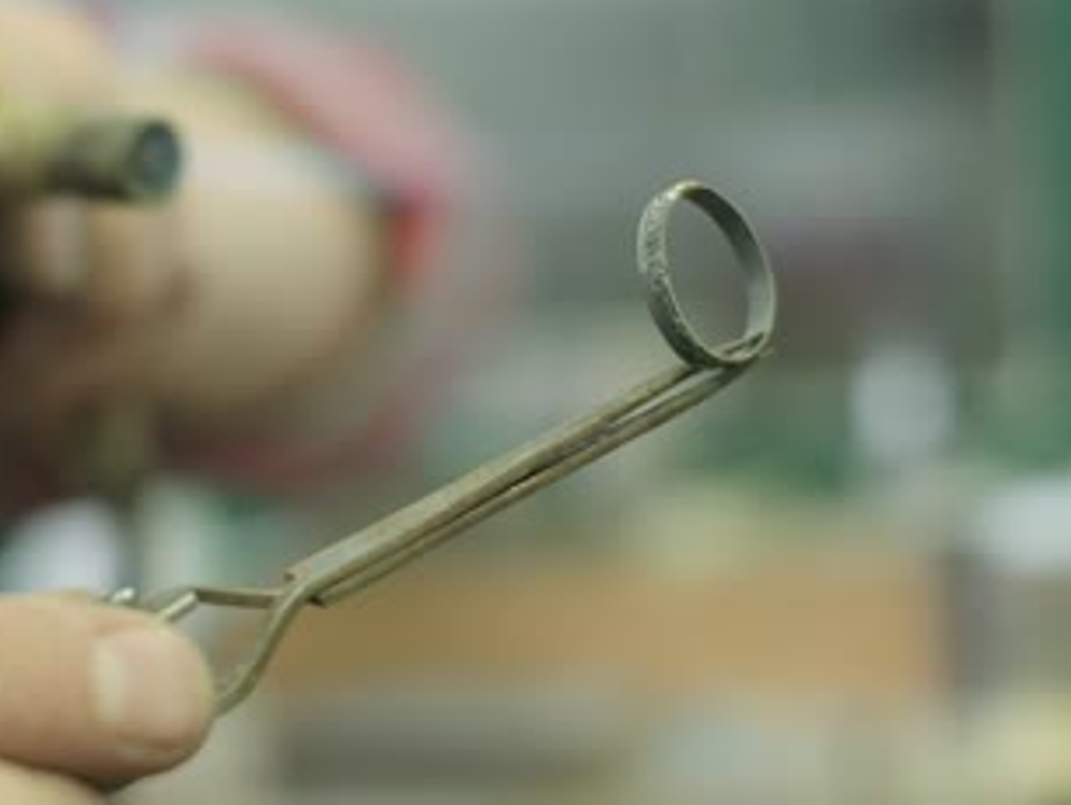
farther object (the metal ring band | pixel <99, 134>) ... pixel <99, 134>
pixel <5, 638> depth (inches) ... 15.2
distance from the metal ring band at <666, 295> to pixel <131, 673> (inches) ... 3.0
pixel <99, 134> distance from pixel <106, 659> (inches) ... 6.0
